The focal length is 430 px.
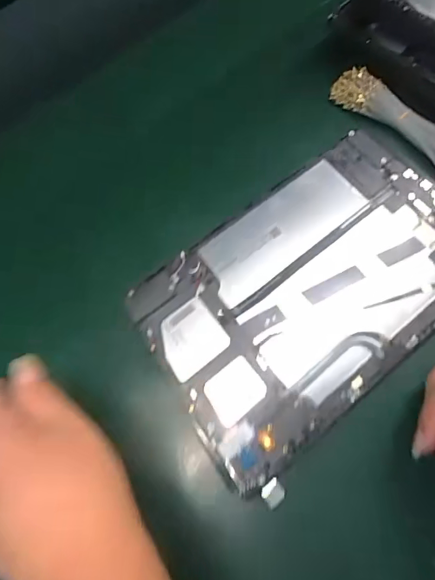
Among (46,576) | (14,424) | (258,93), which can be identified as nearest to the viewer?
(46,576)

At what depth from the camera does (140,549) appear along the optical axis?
0.238 meters

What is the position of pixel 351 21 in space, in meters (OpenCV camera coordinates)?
(0.126, -0.252, 0.350)

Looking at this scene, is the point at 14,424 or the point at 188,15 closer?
the point at 14,424

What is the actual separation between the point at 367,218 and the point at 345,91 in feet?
0.432

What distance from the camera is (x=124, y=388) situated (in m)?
0.359

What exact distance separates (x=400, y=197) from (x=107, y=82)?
0.308 metres

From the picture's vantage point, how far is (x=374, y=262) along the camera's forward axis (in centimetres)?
32.1

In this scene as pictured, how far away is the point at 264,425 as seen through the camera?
0.991 feet

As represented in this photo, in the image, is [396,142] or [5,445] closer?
[5,445]

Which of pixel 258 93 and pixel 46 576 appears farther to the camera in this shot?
pixel 258 93

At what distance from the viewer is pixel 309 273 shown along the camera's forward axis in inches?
12.65

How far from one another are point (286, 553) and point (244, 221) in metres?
0.213

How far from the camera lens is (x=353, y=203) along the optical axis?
13.02 inches

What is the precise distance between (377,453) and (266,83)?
331 millimetres

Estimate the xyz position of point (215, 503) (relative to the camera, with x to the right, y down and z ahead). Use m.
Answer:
(-0.001, 0.130, 0.335)

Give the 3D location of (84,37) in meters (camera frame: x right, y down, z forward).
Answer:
(-0.149, -0.285, 0.429)

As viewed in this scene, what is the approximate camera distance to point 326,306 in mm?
313

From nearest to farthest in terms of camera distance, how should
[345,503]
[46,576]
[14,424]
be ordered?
[46,576] → [14,424] → [345,503]

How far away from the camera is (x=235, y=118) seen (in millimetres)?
414

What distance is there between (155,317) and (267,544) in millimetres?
157

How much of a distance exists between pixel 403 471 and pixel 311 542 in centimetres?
7.5

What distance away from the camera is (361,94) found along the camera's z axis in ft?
1.178
